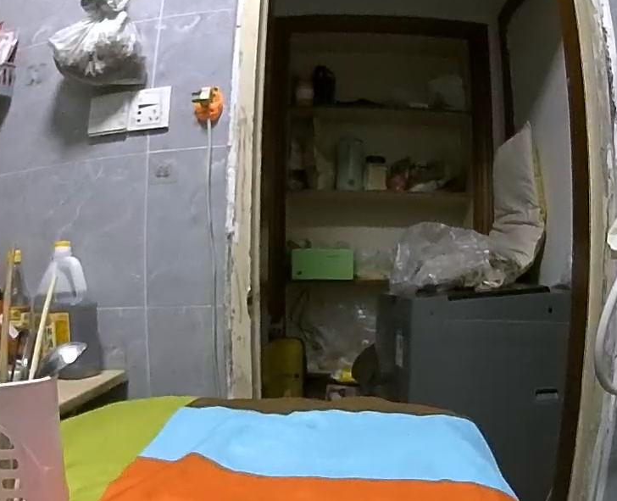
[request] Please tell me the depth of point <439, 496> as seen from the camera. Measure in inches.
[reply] 14.9
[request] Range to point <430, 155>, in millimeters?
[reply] 2241
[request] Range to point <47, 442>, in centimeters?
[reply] 29.4
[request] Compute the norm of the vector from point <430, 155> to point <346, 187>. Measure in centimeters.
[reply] 40.3
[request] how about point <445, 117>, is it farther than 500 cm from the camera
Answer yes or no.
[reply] No
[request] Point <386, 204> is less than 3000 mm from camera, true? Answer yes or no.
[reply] Yes
